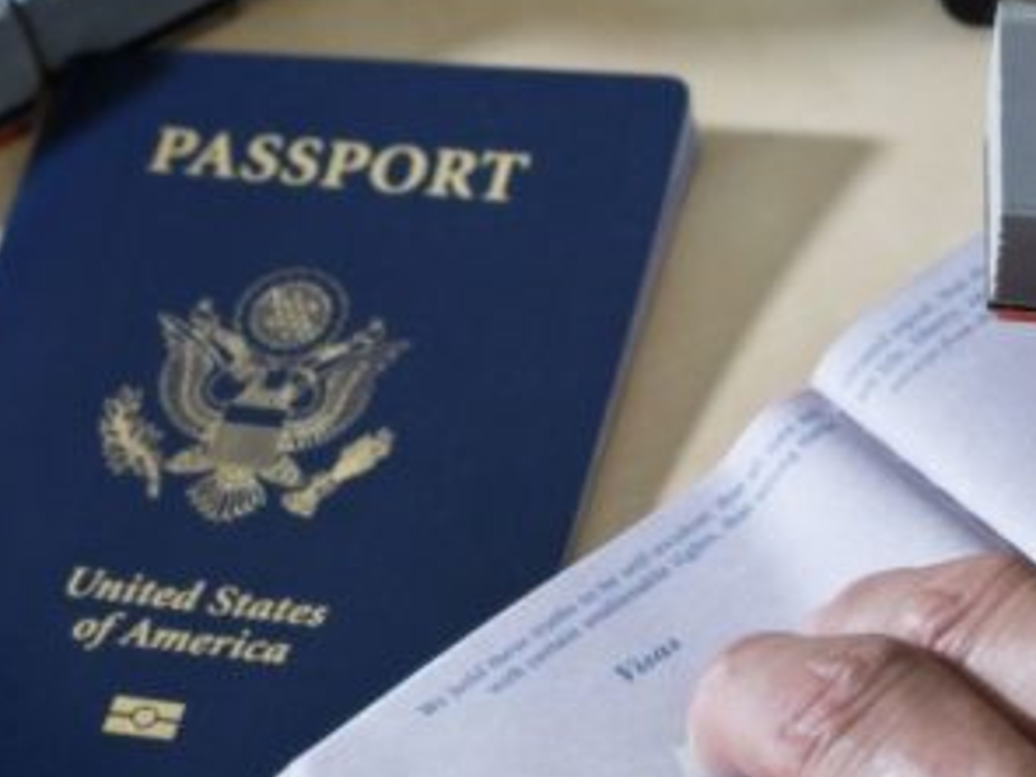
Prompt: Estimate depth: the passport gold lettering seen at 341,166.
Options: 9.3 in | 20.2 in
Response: 20.2 in

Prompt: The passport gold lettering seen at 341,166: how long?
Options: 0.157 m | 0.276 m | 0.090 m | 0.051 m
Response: 0.051 m

